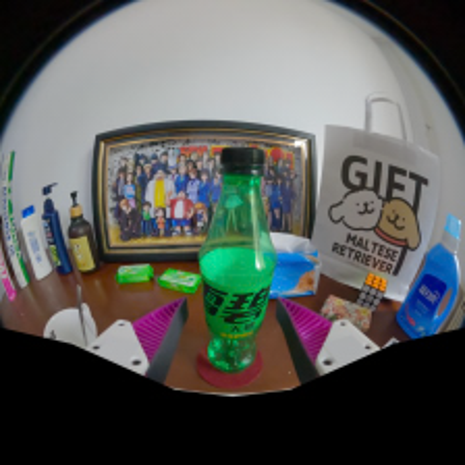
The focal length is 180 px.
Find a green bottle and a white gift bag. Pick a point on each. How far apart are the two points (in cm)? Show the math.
Green bottle: at (237, 256), depth: about 12.1 cm
White gift bag: at (378, 200), depth: about 27.4 cm
Difference in the image plane: about 30.5 cm
Depth difference = 27.4 - 12.1 = 15.3 cm
Total distance = sqrt(difference in the image plane^2 + depth difference^2) = sqrt(30.5^2 + 15.3^2) = 34.1 cm
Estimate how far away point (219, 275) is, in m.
0.12
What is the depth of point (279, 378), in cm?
17.0
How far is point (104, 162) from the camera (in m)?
0.36
